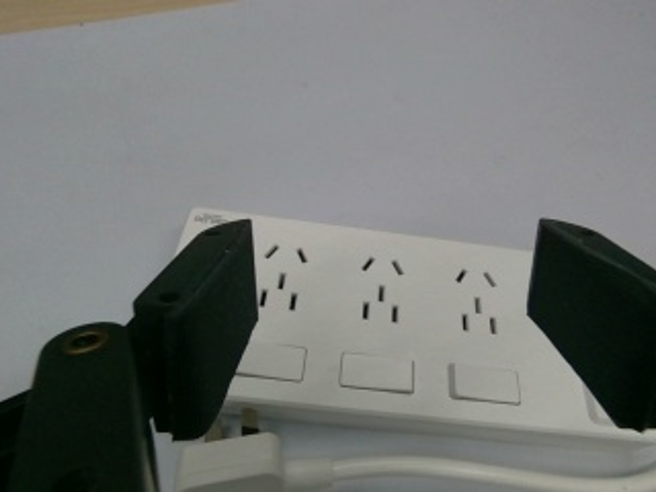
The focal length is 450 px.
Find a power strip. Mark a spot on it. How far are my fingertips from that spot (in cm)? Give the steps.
Where the fingertips would meet: at (404, 254), depth: about 11.2 cm
Power strip: at (398, 345), depth: about 18.5 cm
Ahead = object depth - fingertip depth = 18.5 - 11.2 = 7.3 cm
Right of the fingertips: about 0.4 cm
Down from the fingertips: about 3.9 cm
Straight-line distance = sqrt(ahead^2 + right^2 + down^2) = sqrt(7.3^2 + 0.4^2 + 3.9^2) = 8.3 cm
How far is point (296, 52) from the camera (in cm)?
32.1
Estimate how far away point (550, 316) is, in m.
0.102
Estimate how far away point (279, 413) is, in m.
0.175
